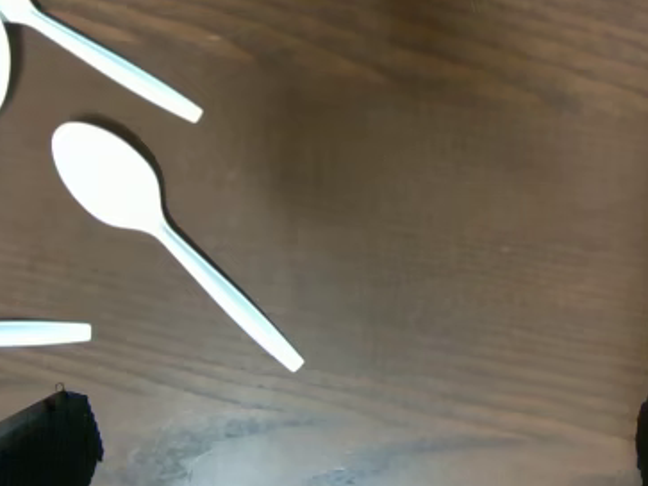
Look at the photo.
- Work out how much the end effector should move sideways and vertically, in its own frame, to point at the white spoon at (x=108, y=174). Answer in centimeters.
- 12.9 centimetres to the left, 3.6 centimetres down
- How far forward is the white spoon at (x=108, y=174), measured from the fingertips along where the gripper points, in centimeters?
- around 20.5 centimetres
